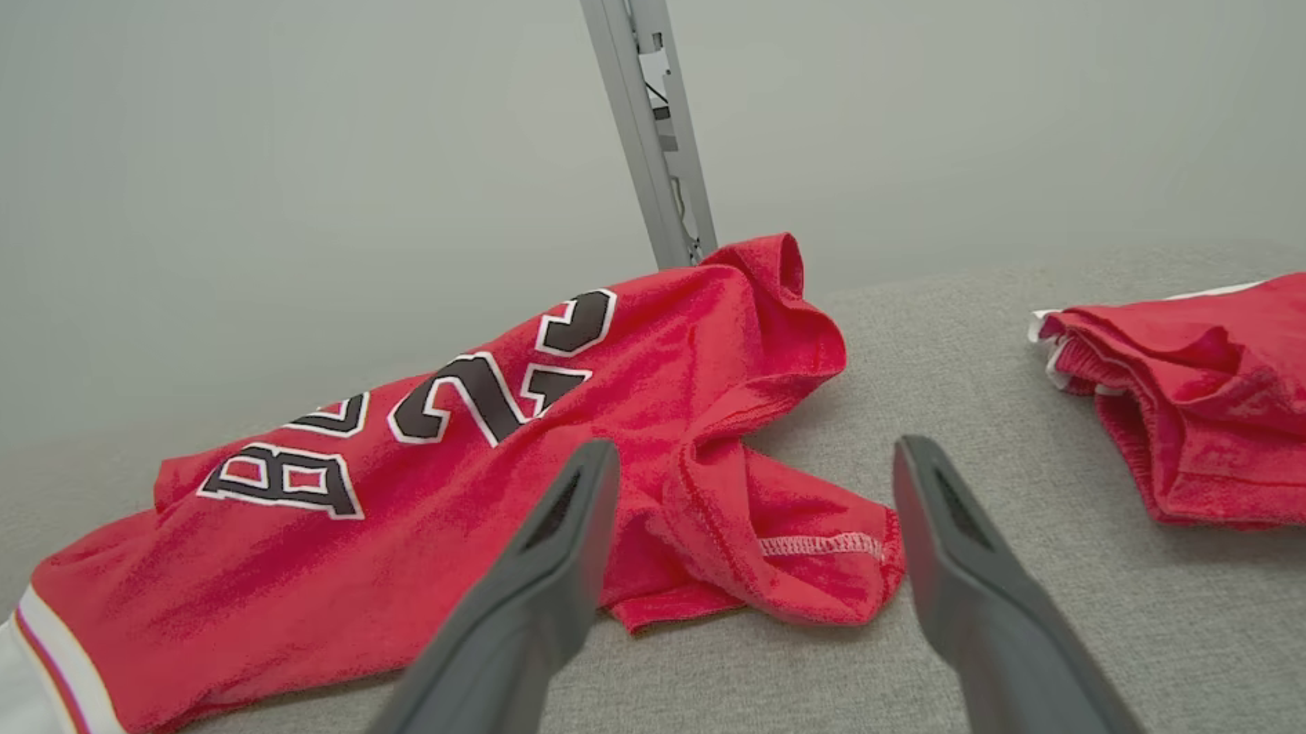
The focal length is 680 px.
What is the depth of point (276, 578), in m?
0.24
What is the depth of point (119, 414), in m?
0.81
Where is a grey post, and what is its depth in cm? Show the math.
Position in the image: (637, 54)
Edges: (597, 60), (674, 43)
Span in pixels = sqrt((674 - 597)^2 + (60 - 43)^2) = 79 px
Real span: about 7.1 cm
Depth = focal length * real span / span in pixels = 680 * 7.1 / 79 = 61.1 cm
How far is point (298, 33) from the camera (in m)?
0.59
